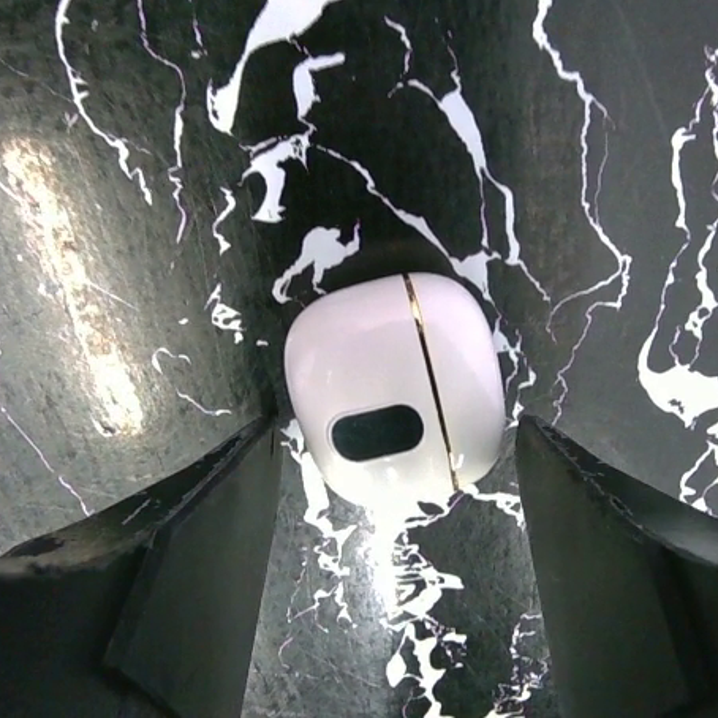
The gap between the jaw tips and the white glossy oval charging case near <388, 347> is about 2.8 cm.
